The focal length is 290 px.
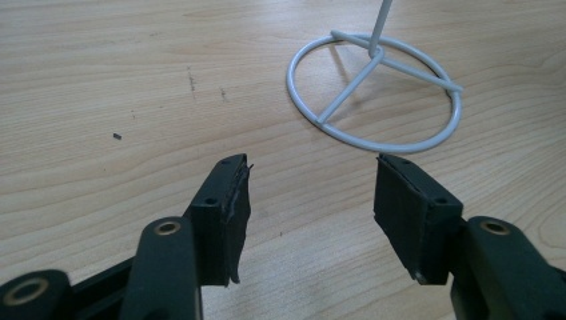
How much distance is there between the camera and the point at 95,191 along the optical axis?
0.164 m

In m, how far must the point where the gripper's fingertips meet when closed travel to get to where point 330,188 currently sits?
0.065

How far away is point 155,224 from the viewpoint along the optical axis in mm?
69

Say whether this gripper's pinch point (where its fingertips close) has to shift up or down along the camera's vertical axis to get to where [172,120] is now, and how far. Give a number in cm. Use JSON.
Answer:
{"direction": "up", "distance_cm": 3.5}

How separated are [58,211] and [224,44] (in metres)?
0.176

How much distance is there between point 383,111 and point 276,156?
0.092 metres

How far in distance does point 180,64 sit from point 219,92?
0.046 metres

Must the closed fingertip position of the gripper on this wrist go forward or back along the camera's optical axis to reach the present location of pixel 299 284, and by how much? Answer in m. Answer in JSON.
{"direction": "forward", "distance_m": 0.029}

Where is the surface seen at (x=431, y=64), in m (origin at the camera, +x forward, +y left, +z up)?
(0.249, -0.128, 0.083)

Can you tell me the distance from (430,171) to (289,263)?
0.365 ft

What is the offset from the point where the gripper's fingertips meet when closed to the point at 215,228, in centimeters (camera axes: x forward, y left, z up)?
(-4.2, 2.6, -0.9)

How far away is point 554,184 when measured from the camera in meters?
0.188

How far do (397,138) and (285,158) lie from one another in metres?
0.082

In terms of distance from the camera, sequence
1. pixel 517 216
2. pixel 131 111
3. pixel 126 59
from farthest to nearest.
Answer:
pixel 126 59 → pixel 131 111 → pixel 517 216

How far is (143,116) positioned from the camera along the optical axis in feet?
0.651

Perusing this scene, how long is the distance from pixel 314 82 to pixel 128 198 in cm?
15.6

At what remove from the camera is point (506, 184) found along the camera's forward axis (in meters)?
0.185

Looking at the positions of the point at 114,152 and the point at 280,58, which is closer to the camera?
the point at 114,152

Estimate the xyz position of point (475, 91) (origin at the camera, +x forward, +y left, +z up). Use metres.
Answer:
(0.239, -0.160, 0.057)

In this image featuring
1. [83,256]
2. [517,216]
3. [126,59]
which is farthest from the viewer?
[126,59]

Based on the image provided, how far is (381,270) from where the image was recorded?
149 millimetres

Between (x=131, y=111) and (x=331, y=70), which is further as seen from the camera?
(x=331, y=70)

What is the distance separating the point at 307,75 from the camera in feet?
0.773

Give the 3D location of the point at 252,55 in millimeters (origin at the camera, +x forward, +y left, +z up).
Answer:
(246, 26, 89)

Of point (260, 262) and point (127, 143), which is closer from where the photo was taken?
point (260, 262)

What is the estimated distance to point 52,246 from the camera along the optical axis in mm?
145

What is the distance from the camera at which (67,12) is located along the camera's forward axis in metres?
0.264
